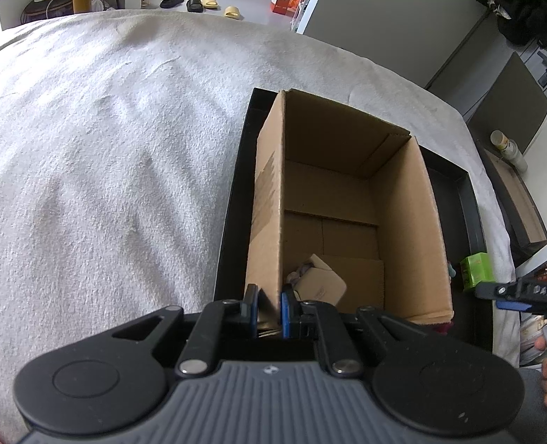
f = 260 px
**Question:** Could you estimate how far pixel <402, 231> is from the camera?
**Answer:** ~9.5 in

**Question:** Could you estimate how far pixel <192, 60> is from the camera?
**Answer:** ~15.1 in

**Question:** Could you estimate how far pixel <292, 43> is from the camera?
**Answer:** ~19.4 in

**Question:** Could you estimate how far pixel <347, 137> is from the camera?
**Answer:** ~9.9 in

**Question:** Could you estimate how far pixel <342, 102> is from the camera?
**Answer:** ~17.2 in

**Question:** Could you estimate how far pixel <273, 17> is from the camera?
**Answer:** ~63.3 in

